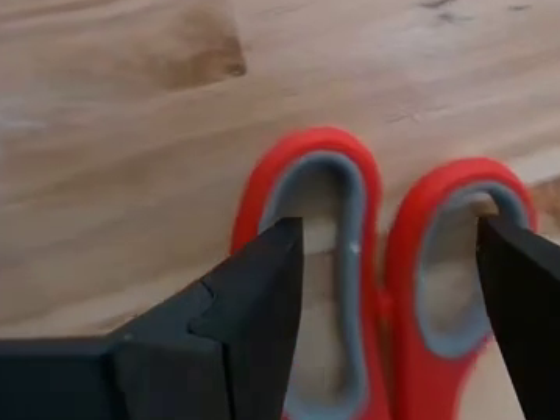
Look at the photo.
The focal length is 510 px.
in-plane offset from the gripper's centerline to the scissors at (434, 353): Right: 0.4 in / down: 1.2 in
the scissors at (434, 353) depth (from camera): 4.8 in
